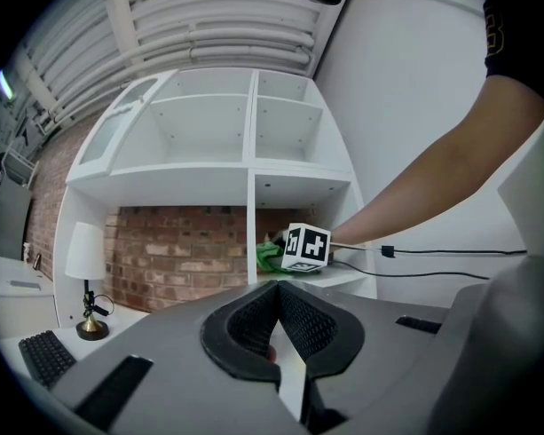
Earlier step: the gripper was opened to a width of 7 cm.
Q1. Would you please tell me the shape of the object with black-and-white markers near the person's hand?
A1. It's a cube.

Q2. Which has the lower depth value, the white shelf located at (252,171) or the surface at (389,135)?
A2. the white shelf located at (252,171)

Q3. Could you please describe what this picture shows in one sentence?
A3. A wide-angle view from a gripper shows a white shelving unit against a brick wall, with a lamp on the left and a person's arm reaching in from the right towards a shelf.

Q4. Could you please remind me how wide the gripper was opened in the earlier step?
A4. 7 cm

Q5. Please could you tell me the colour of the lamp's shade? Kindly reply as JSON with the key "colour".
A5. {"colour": "white"}

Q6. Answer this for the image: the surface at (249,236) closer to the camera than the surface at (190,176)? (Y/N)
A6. Y

